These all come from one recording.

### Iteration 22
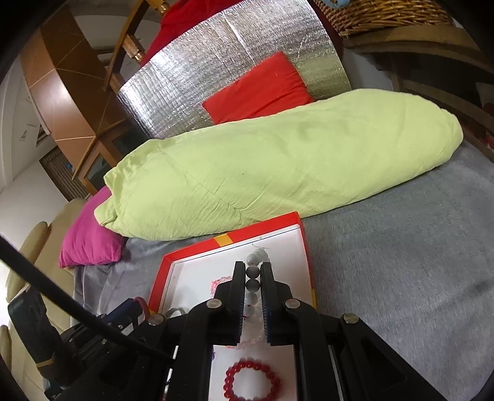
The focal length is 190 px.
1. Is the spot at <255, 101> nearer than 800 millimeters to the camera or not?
Yes
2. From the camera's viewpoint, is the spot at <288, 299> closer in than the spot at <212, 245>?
Yes
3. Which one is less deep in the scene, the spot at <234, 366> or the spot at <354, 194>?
The spot at <234, 366>
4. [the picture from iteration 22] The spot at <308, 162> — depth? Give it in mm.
About 232 millimeters
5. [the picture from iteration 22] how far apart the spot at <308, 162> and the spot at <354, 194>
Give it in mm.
About 77 millimeters

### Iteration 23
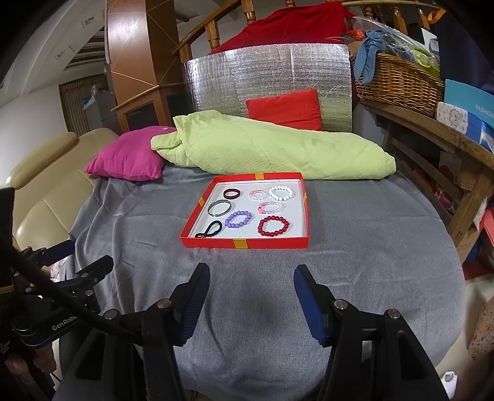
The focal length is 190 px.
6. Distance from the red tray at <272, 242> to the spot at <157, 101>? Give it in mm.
About 1056 millimeters
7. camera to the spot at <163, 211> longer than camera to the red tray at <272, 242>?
Yes
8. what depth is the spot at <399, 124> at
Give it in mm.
About 751 millimeters
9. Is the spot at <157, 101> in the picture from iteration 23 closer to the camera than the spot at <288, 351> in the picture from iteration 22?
No
